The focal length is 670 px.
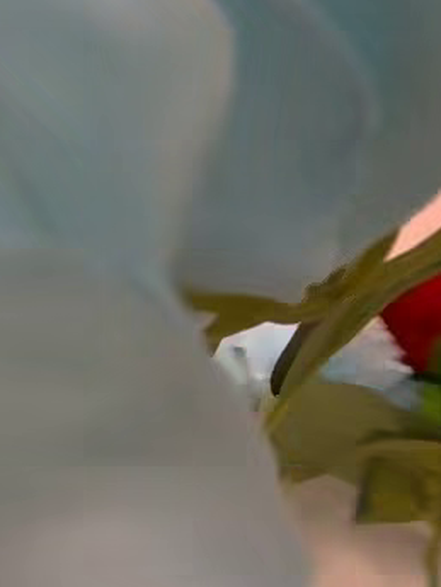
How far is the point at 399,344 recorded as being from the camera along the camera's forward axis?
13.64 inches

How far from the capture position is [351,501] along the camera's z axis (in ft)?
1.25

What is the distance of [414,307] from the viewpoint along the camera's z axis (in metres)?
0.33

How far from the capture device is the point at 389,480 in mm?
286

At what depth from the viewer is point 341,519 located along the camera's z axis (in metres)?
0.38

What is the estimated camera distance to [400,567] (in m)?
0.35
